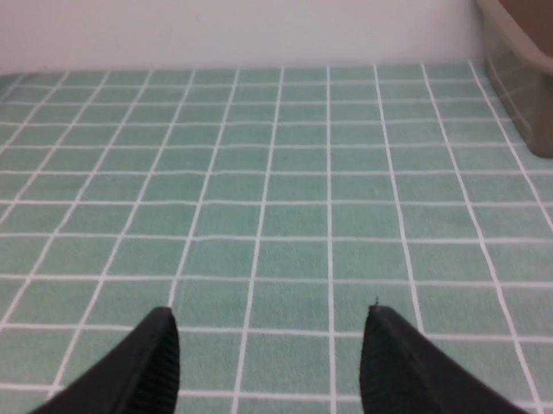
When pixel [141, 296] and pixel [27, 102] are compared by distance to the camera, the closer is pixel [141, 296].
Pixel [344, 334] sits 28.5cm from the camera.
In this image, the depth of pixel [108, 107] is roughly 50.8cm.
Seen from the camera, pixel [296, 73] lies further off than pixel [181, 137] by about 9.2cm.
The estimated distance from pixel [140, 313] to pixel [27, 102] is 32.9cm.
